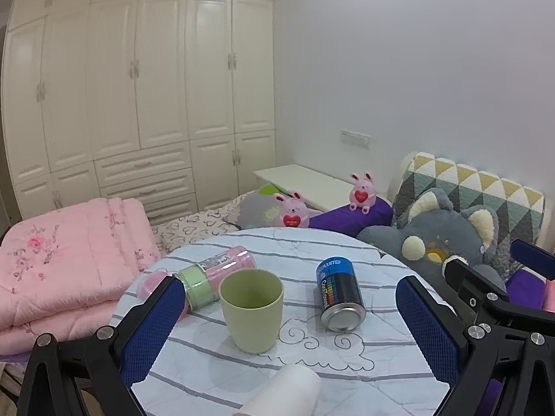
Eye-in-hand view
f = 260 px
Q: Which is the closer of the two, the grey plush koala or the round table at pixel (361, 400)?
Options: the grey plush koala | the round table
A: the round table
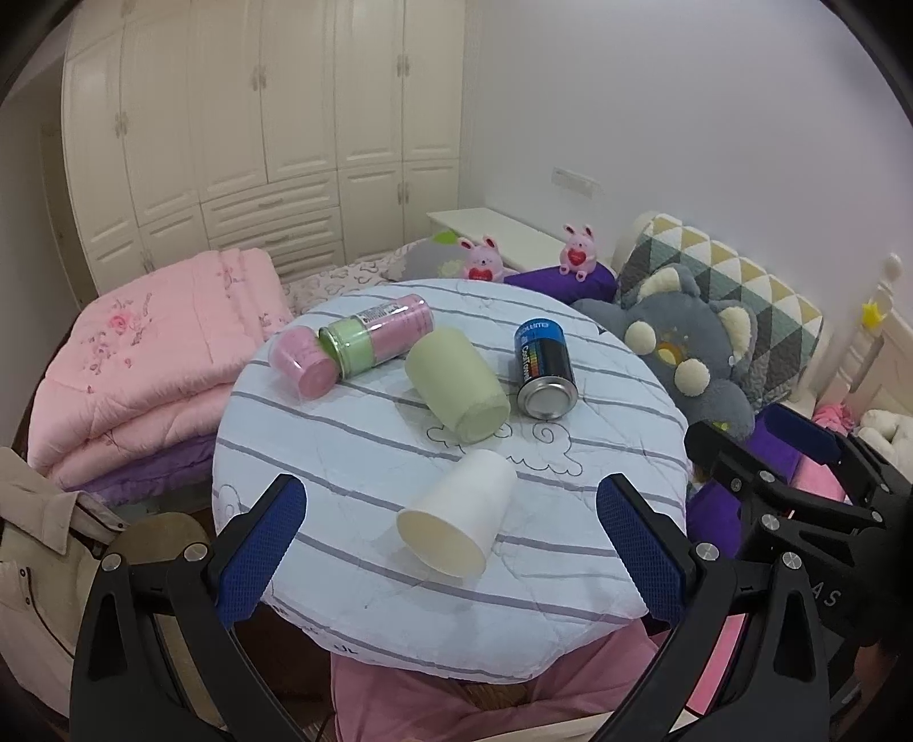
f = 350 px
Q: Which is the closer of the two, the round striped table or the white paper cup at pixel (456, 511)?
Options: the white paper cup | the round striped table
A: the white paper cup
